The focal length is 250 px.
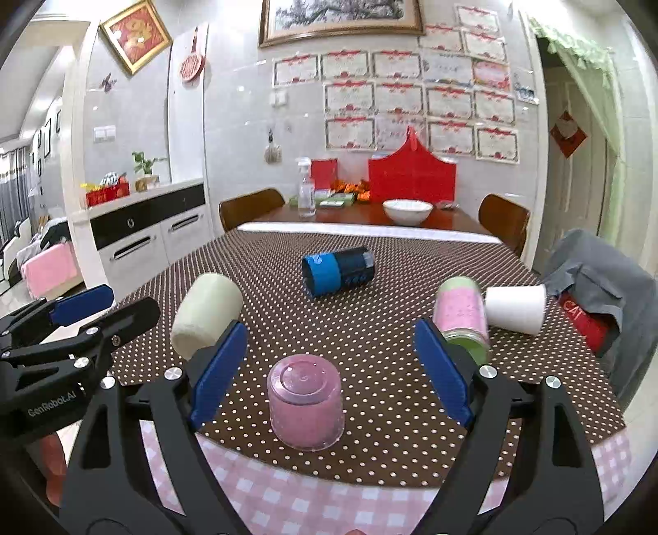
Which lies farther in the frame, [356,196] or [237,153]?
[237,153]

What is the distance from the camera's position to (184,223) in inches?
54.66

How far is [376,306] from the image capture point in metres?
0.378

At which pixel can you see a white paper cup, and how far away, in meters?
[516,308], 0.262 meters

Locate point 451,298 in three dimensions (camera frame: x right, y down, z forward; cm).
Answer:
(14.5, 5.3, 27.6)

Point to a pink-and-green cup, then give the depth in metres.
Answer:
(463,319), 0.230 metres

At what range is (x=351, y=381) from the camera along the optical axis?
24.7 centimetres

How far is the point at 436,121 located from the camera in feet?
3.689

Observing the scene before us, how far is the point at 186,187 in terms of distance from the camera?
1366 mm

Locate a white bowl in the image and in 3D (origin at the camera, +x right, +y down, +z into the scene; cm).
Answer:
[407, 210], at (24.5, -14.0, 76.7)

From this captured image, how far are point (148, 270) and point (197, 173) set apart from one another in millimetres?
762

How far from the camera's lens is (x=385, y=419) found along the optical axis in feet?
0.646

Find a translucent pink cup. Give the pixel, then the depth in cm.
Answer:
(305,405), 15.2 cm

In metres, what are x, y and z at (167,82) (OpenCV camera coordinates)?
(-1.223, -1.295, 1.278)

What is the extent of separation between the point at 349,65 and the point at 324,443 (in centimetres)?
151.5

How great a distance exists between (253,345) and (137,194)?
1.205 meters

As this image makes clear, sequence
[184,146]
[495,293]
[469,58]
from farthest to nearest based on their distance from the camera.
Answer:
[184,146] → [469,58] → [495,293]

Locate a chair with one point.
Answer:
[601,288]

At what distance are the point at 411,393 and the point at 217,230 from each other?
5.632 ft

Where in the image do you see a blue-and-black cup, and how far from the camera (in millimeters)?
[338,271], 392 millimeters

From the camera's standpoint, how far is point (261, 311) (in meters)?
0.375

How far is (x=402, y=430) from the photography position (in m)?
0.182

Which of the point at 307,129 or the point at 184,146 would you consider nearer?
the point at 307,129
